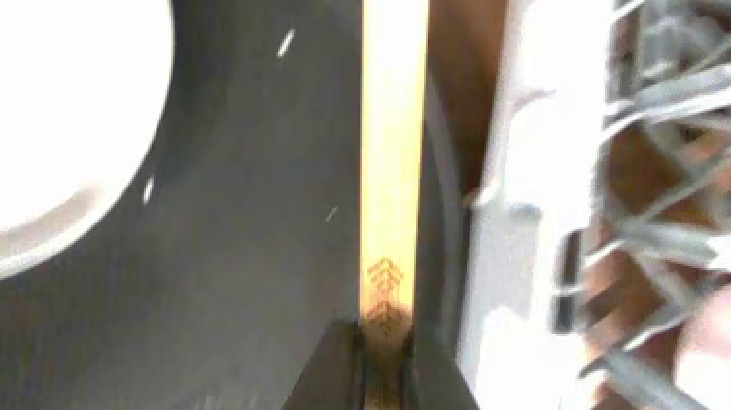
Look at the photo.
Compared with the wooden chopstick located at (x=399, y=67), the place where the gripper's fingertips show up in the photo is lower.
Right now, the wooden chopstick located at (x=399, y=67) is 0.045 m from the gripper tips.
